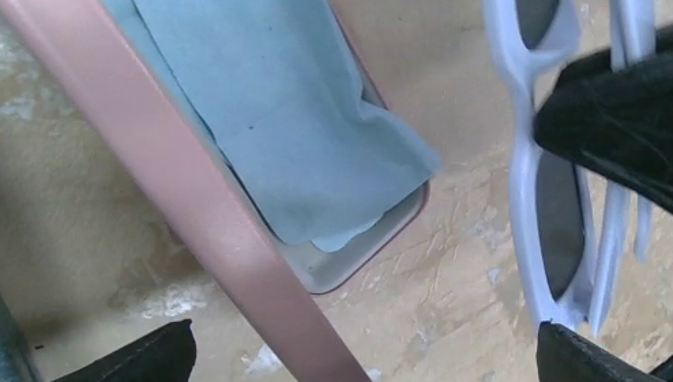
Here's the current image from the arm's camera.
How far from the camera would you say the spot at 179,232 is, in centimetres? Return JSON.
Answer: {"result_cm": 12.4}
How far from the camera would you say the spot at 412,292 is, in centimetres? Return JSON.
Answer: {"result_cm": 25.4}
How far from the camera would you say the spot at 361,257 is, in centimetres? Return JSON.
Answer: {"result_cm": 24.0}
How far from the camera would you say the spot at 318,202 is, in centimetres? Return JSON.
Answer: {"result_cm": 22.7}
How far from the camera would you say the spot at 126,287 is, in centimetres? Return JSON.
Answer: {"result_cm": 20.1}
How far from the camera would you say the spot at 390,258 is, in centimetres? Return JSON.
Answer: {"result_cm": 24.7}
